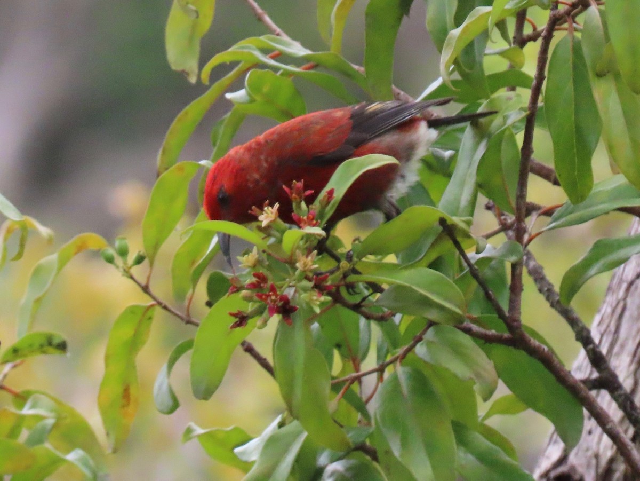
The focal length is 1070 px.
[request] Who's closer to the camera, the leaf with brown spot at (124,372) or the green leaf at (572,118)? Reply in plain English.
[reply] The green leaf sits closer.
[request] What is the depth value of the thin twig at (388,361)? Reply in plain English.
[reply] About 41.3 cm.
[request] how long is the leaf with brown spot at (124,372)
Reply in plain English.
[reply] It comes to about 6.7 cm.
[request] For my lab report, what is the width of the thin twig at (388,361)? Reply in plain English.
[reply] 0.2 cm wide.
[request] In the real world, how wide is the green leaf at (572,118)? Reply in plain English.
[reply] Just about 1.9 cm.
